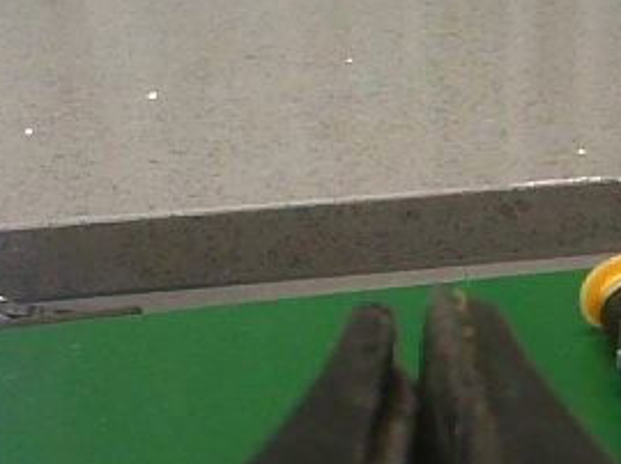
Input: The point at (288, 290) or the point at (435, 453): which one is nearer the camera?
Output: the point at (435, 453)
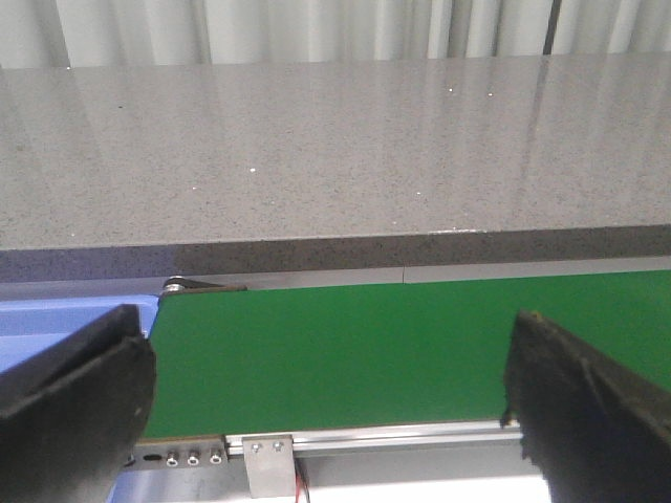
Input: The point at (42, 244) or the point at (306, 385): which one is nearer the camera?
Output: the point at (306, 385)
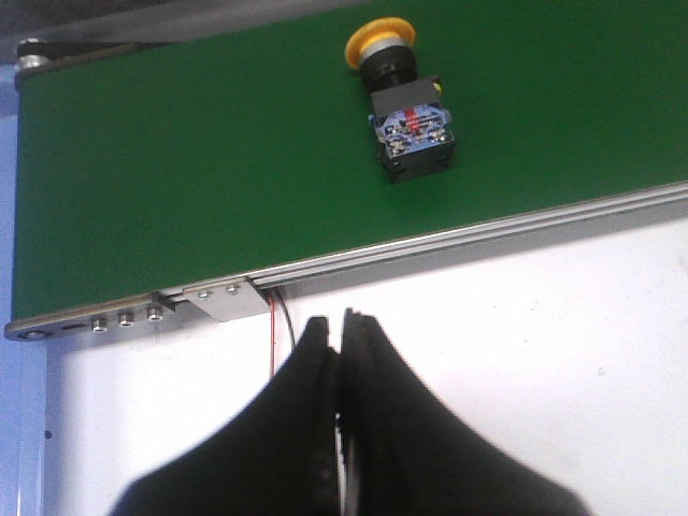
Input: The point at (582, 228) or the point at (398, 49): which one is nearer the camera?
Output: the point at (398, 49)
